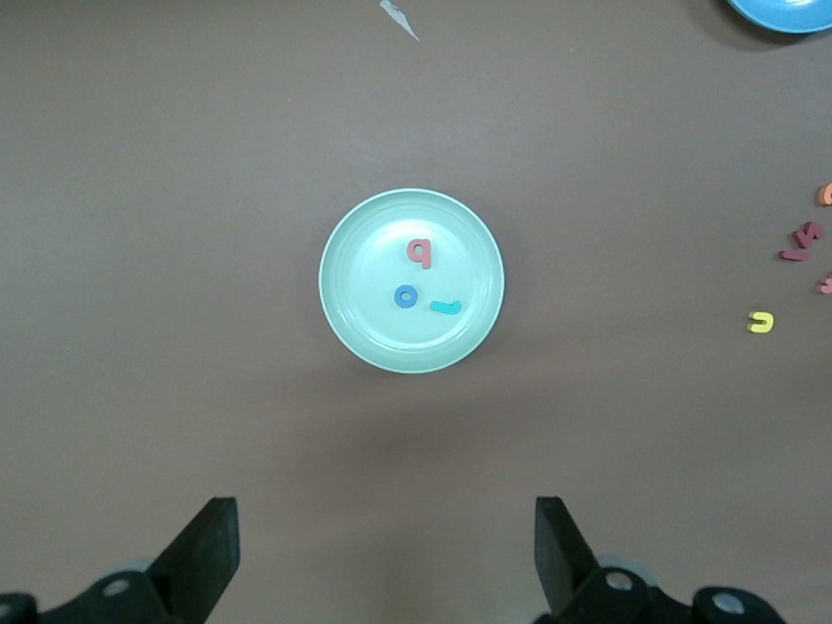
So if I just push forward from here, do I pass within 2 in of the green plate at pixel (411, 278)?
no
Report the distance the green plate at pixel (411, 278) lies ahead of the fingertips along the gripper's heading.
40.2 cm
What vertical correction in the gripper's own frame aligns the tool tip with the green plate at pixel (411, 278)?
7.0 cm up
